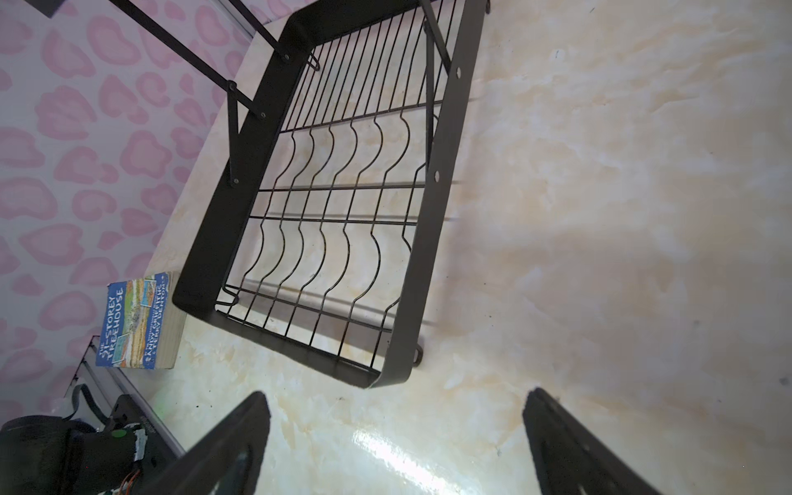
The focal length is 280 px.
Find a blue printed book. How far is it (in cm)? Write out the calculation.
Position in the image: (144, 322)
Edge pixels: (138, 367), (146, 277)
Span in the image = √((146 - 138)² + (367 - 277)²) = 90 px
Real span ≈ 13.0 cm
Distance from the camera = focal length · real span / span in the image = 280 · 13.0 / 90 = 40.4 cm
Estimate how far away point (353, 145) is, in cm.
35.4
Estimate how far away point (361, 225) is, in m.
0.306
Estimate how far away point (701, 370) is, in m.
0.160
